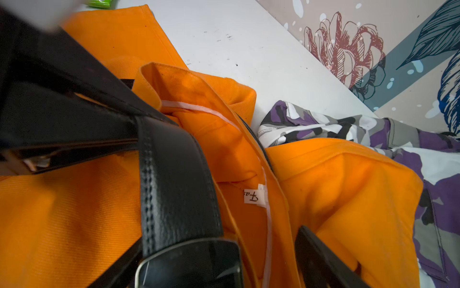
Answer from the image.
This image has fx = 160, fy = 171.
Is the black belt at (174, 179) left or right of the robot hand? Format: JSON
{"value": "left"}
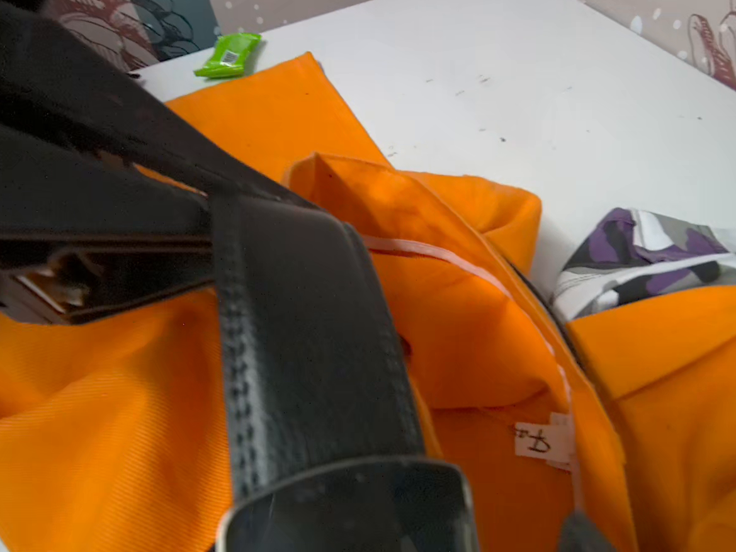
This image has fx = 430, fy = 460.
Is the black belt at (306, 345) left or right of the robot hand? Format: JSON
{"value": "left"}
